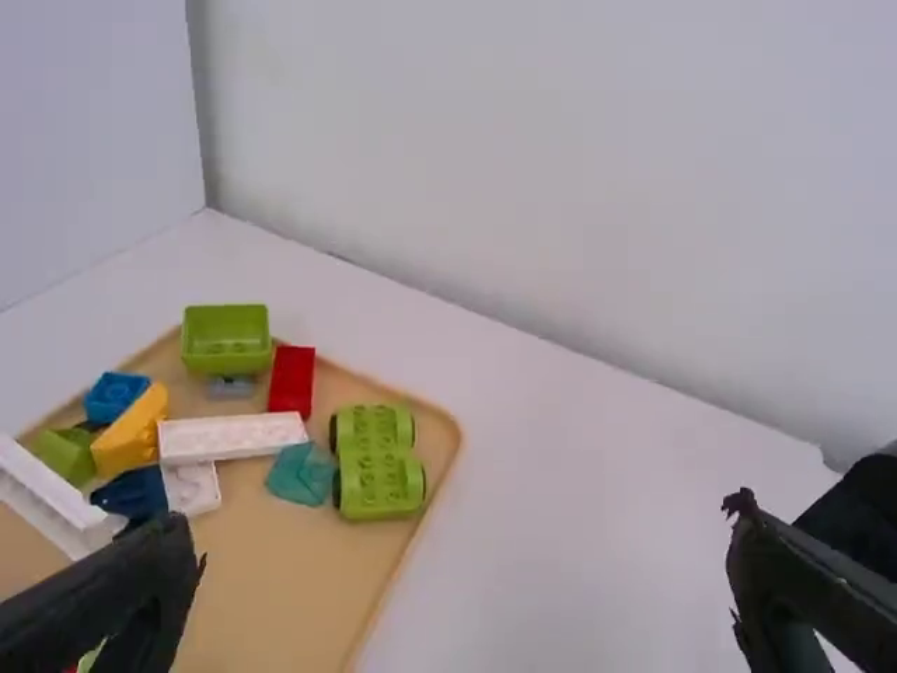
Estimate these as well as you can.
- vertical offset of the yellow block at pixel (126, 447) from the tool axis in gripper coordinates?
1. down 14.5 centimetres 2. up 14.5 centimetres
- 1
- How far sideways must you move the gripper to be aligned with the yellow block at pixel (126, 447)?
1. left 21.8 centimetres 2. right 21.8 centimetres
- 1
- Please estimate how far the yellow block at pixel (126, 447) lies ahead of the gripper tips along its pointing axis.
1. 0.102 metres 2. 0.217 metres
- 2
